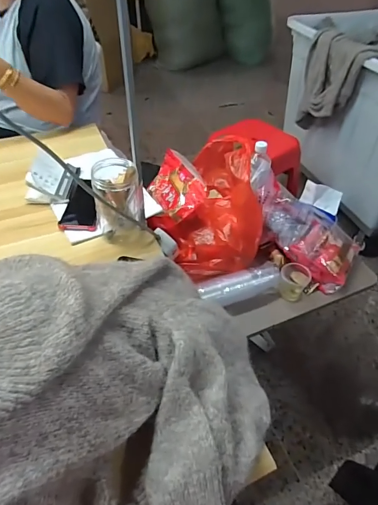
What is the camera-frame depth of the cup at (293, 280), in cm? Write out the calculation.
Opposite edges: (295, 262), (295, 302)
Physical size across the line of sight ~ 9.4 cm
Size in the image = 302 - 262 = 40 px
Focal length ~ 350 px
Depth = focal length * physical size / size in the image = 350 * 9.4 / 40 = 82.2 cm
